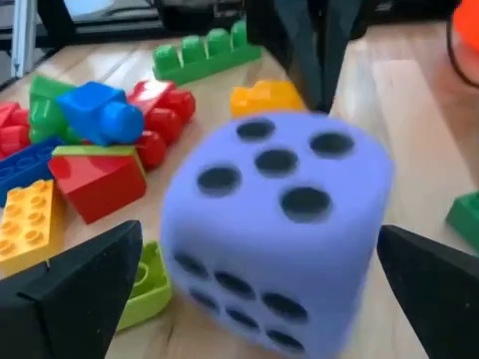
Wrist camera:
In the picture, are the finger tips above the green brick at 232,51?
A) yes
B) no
B
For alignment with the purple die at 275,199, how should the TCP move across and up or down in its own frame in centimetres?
0.4 centimetres right, 1.3 centimetres up
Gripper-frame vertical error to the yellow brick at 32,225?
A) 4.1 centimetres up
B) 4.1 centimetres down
B
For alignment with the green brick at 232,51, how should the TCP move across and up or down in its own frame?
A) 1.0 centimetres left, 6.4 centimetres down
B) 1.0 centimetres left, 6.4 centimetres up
B
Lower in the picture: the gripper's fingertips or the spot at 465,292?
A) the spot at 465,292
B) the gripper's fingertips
A
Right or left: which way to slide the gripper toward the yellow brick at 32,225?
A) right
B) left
B
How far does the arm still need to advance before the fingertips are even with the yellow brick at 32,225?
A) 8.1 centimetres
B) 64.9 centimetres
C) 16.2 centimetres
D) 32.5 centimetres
A
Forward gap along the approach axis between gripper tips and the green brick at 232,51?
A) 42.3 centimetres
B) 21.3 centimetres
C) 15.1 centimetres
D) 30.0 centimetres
D
